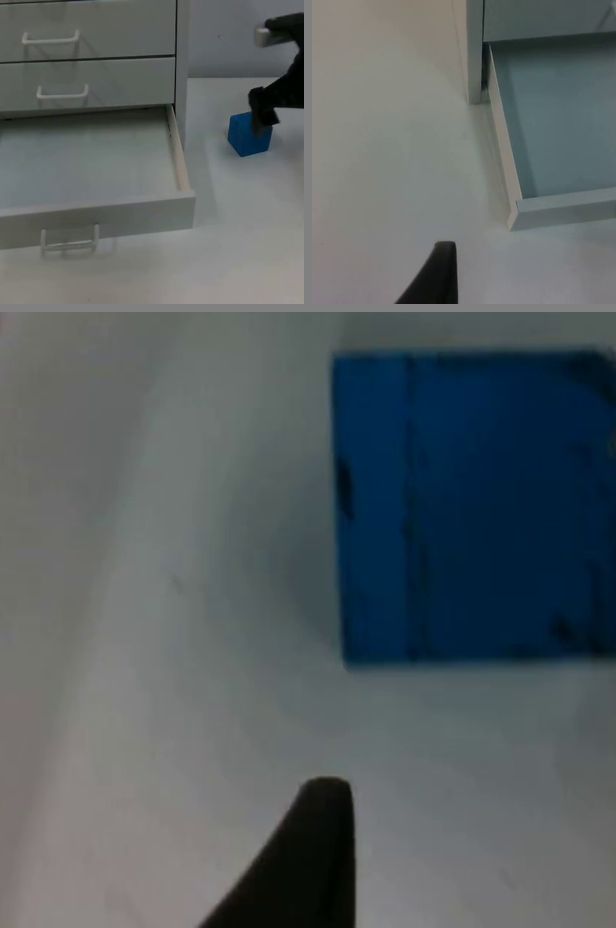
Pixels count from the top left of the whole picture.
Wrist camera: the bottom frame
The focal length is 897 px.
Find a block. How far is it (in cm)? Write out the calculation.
Pixel: (483, 509)
Edges: (479, 352), (489, 660)
Span in pixels = sqrt((489 - 479)^2 + (660 - 352)^2) = 308 px
Actual span ≈ 5.3 cm
Depth = focal length * actual span / span in pixels = 897 * 5.3 / 308 = 15.4 cm
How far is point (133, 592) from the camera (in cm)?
19.5
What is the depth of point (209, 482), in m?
0.197
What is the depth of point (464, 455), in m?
0.156
